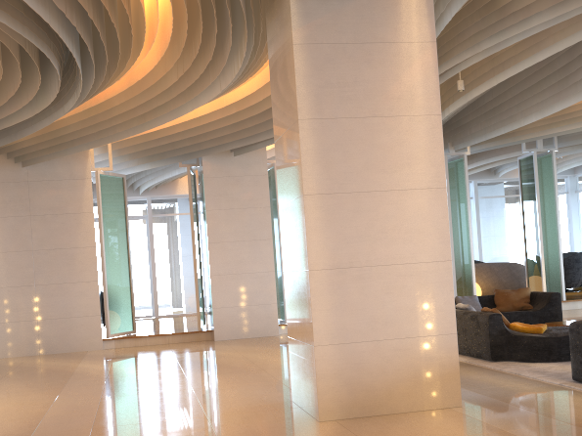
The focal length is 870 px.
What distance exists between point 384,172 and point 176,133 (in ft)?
30.2

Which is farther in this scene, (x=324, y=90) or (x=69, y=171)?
(x=69, y=171)

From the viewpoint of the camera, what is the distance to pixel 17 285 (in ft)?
53.1

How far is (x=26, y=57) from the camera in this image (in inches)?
432

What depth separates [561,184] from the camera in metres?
26.3

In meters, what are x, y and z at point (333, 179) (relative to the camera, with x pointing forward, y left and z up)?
(7.22, -0.35, 0.32)

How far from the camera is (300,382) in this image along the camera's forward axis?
25.5ft

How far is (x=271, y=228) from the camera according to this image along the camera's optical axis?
55.2 feet

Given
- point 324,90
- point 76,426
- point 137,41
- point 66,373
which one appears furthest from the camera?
point 66,373

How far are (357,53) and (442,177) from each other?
127 centimetres

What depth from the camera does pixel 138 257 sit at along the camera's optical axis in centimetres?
2389

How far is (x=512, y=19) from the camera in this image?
8.81 metres

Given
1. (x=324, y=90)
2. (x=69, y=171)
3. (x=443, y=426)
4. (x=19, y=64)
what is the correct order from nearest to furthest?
(x=443, y=426)
(x=324, y=90)
(x=19, y=64)
(x=69, y=171)

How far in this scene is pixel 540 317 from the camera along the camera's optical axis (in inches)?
550

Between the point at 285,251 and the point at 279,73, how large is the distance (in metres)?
1.64

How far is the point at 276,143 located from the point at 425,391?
275 centimetres

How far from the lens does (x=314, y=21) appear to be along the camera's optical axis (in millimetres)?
7290

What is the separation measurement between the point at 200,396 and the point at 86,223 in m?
8.14

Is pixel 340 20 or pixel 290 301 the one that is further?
pixel 290 301

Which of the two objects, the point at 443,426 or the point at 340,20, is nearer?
the point at 443,426

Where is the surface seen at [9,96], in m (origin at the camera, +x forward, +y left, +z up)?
(11.12, 3.54, 1.53)

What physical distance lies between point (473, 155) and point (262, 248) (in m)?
7.08

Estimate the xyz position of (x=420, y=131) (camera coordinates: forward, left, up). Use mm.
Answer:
(7387, -1098, 733)
